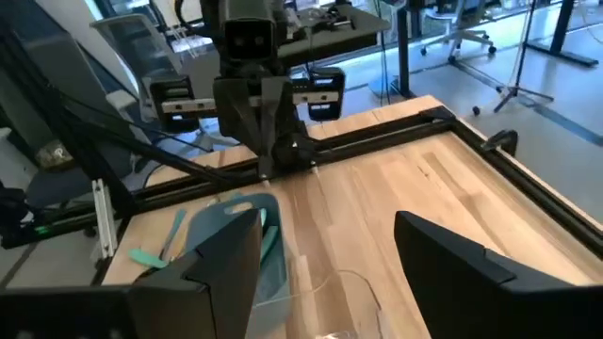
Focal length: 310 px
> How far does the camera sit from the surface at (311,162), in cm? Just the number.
65.4
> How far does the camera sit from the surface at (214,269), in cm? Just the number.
6.3
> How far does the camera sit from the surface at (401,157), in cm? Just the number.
62.7
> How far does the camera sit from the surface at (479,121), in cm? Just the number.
216.4
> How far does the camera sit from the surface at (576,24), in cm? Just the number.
296.1
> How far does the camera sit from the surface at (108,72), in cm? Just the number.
282.4
